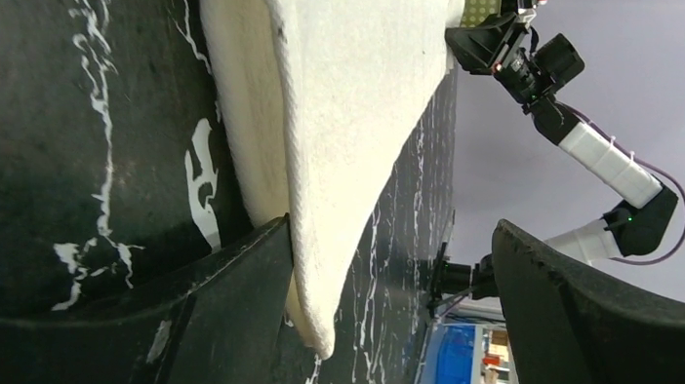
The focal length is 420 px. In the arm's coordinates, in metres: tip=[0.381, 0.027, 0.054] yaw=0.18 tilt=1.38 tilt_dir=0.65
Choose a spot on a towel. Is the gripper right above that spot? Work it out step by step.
Towel: pixel (329, 10)
Spot straight below the gripper: (314, 218)
Offset right in the picture ≈ 0.048 m
Offset up in the picture ≈ 0.070 m
Picture right, in the arm's axes = (cos(yaw), sin(yaw)) = (cos(0.18), sin(0.18)) = (0.984, 0.179)
Picture up, in the arm's axes = (-sin(yaw), cos(yaw)) = (-0.179, 0.984)
Move = offset right · picture right + offset up · picture up = 0.048 · (0.984, 0.179) + 0.070 · (-0.179, 0.984) = (0.035, 0.077) m
Goal = tip + move = (0.381, 0.027) + (0.035, 0.077) = (0.416, 0.104) m
Length of the move = √(0.035² + 0.077²) = 0.085 m
Lined up (within 0.02 m)? 0.085 ≥ 0.02, so no
